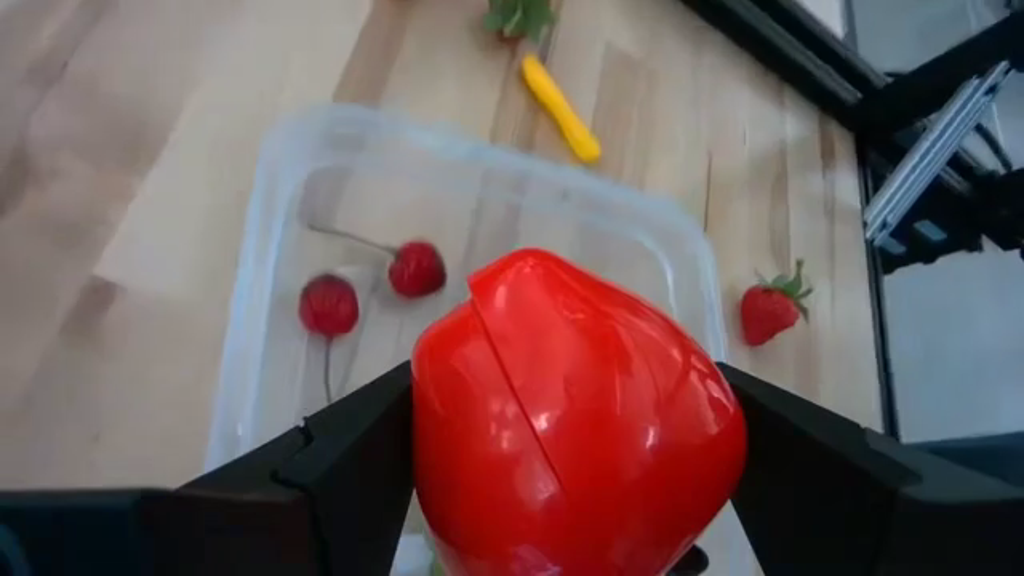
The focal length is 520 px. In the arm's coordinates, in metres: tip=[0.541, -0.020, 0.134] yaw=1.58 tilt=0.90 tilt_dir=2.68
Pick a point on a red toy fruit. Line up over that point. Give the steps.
Red toy fruit: pixel (578, 424)
Where the gripper would land: (564, 383)
Offset right in the picture ≈ -0.016 m (as if seen from straight overhead; perspective puts the point's pixel right of the landing spot)
Offset up in the picture ≈ -0.014 m
Picture right, in the arm's axes = (cos(yaw), sin(yaw)) = (cos(1.58), sin(1.58)) = (-0.009, 1.000)
Picture up, in the arm's axes = (-sin(yaw), cos(yaw)) = (-1.000, -0.009)
Move = offset right × picture right + offset up × picture up = -0.016 × (-0.009, 1.000) + (-0.014) × (-1.000, -0.009) = (0.014, -0.016) m
New position = tip + move = (0.541, -0.020) + (0.014, -0.016) = (0.555, -0.036) m
Distance to move = √(0.014² + (-0.016)²) = 0.021 m
Already lined up (within 0.02 m)? 0.021 ≥ 0.02, so no
